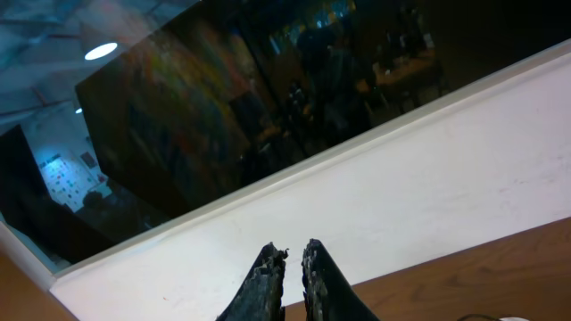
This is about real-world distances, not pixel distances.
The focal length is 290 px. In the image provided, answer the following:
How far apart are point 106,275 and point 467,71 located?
3.734ft

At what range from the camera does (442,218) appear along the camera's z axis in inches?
27.59

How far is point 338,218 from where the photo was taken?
72.9 centimetres

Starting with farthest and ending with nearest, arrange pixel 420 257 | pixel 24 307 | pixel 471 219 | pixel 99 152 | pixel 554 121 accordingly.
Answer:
pixel 24 307
pixel 99 152
pixel 420 257
pixel 471 219
pixel 554 121

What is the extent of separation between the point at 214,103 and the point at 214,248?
1.300 feet

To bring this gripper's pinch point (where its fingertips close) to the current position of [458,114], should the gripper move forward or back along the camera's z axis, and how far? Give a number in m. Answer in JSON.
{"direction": "forward", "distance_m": 0.515}

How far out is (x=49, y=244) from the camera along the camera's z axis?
0.944 meters

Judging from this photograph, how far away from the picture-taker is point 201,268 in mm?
840

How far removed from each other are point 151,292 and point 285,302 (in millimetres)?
420

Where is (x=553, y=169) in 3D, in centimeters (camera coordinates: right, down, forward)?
(59.6, 2.3, 63.0)

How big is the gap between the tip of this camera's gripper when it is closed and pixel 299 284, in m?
0.797

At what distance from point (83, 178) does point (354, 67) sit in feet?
2.694

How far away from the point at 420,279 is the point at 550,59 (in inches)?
21.58

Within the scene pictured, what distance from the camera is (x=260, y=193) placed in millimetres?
728

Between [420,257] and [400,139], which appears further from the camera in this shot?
[420,257]

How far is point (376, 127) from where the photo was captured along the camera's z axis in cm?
67.5

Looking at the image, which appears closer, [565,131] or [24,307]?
[565,131]

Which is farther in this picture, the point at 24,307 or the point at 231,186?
the point at 24,307

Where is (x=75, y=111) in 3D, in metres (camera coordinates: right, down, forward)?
(-0.564, -0.129, 0.781)

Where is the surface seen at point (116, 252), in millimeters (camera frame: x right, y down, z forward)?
(-499, 281, 862)

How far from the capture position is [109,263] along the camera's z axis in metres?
0.874

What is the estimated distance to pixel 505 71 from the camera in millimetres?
602

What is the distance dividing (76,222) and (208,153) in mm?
509

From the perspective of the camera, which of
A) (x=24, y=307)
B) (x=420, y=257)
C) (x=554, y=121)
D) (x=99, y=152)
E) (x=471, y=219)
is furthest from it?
(x=24, y=307)

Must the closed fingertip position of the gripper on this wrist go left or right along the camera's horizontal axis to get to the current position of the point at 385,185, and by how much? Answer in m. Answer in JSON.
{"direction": "right", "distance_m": 0.244}

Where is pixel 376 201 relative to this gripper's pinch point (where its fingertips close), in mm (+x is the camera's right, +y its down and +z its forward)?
(229, 67, 606)

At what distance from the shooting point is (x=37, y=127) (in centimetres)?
80.7
